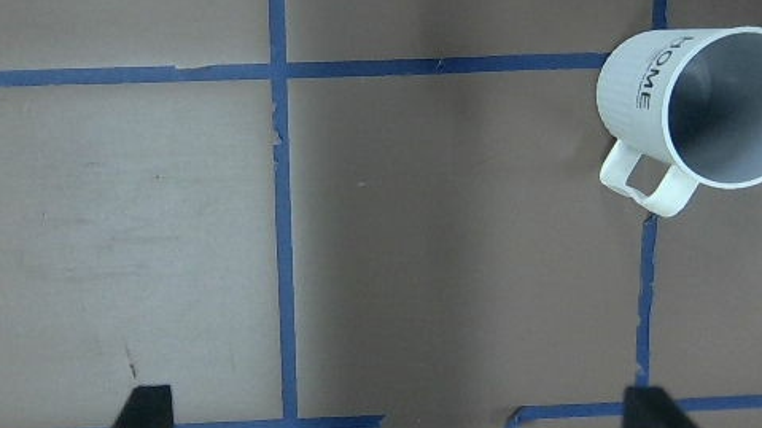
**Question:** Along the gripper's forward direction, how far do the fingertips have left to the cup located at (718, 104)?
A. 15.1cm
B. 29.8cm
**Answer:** B

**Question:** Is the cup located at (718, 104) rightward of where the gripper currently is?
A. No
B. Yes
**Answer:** B

